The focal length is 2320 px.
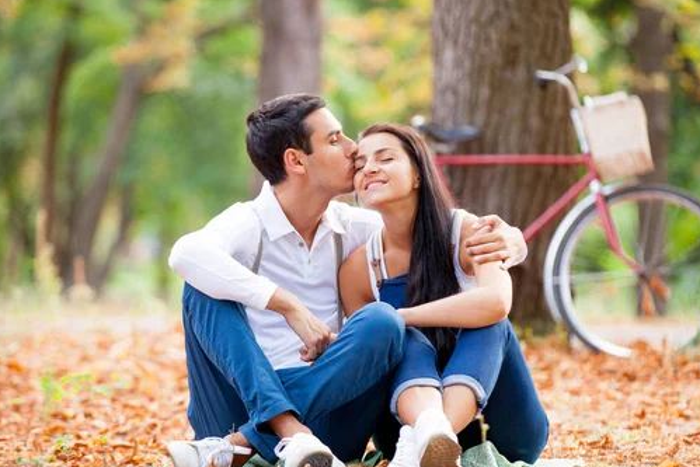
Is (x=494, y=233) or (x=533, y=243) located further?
(x=533, y=243)

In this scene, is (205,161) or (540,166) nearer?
(540,166)

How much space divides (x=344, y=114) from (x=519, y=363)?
1095 inches

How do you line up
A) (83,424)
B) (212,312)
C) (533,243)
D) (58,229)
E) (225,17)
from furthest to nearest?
(58,229), (225,17), (533,243), (83,424), (212,312)

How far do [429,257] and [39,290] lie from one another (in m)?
13.1

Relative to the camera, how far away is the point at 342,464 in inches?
273

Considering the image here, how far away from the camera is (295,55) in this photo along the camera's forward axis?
78.0ft

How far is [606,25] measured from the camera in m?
28.6

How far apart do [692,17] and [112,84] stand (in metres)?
16.0

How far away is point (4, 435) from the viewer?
9678mm

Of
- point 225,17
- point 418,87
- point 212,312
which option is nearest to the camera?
point 212,312

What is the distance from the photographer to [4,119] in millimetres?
35765

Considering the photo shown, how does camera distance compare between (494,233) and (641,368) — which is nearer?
(494,233)

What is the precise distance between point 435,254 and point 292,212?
24.2 inches

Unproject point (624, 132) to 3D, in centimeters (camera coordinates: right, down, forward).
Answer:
(143, -53, 1210)

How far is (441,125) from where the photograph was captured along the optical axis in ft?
43.4

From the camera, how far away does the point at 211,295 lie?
729 cm

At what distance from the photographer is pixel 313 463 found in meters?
6.78

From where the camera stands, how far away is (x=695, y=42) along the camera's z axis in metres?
26.5

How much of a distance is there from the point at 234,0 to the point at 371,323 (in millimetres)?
28769

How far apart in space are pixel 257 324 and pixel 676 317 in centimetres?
739

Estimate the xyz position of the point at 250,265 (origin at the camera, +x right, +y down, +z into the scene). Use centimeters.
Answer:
(-34, 11, 783)

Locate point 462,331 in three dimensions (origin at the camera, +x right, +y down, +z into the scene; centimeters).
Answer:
(34, 30, 714)
